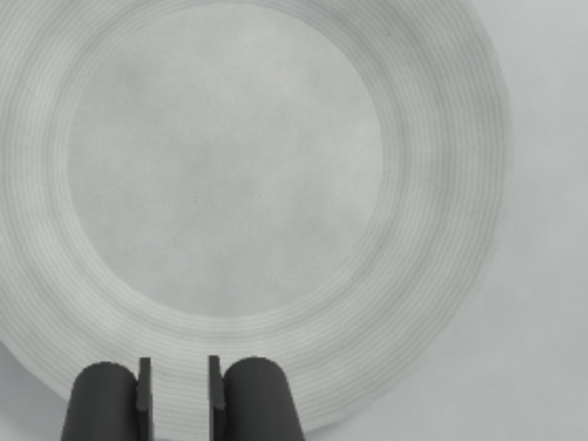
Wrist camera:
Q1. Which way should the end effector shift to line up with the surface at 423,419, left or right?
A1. right

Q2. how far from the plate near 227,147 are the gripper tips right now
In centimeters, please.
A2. 19.8 centimeters

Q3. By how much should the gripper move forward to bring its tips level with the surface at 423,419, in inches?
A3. 7.7 inches

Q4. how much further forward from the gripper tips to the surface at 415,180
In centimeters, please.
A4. 19.5 centimeters

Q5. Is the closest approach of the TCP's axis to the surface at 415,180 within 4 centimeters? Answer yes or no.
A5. no

